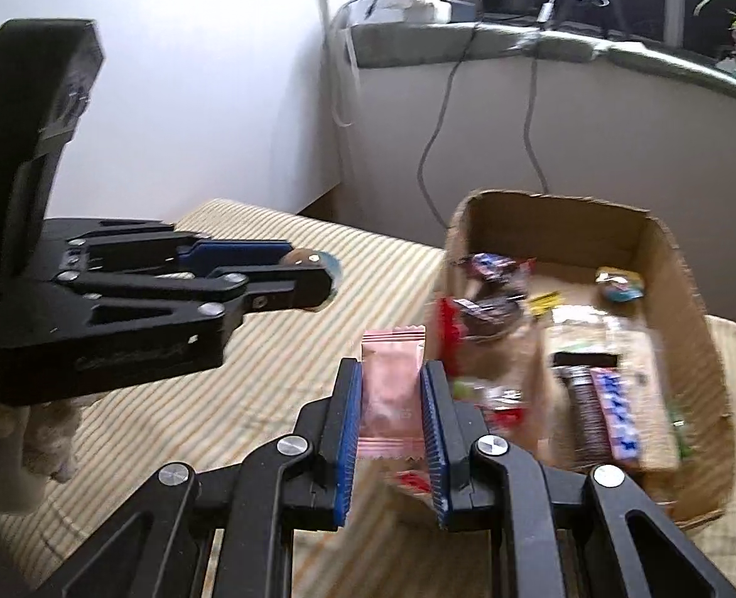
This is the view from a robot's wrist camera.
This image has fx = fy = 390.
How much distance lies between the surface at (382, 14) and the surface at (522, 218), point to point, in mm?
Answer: 512
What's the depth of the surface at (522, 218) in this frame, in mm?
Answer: 324
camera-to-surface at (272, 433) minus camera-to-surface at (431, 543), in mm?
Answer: 65
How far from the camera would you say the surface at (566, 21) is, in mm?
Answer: 447
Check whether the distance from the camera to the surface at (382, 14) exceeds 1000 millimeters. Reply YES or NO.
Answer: NO.
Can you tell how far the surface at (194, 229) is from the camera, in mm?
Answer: 453
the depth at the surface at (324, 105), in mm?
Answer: 662
